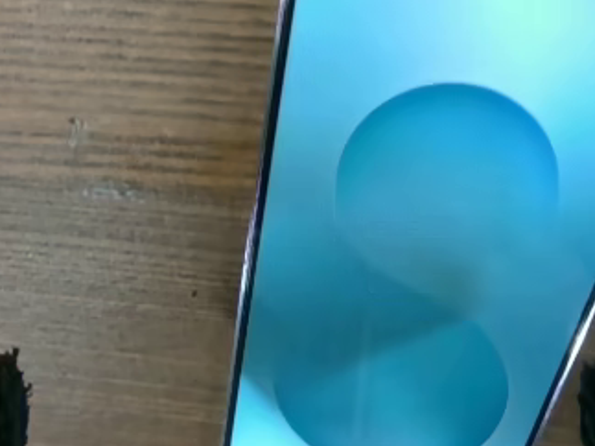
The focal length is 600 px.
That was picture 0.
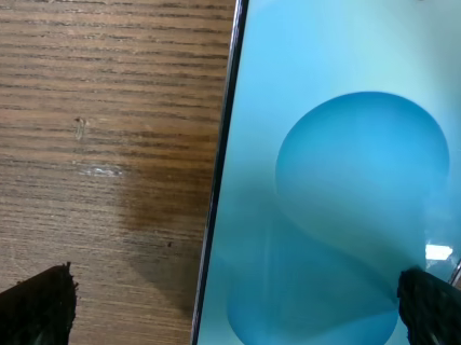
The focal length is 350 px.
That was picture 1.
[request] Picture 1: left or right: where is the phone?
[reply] right
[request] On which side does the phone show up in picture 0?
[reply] right
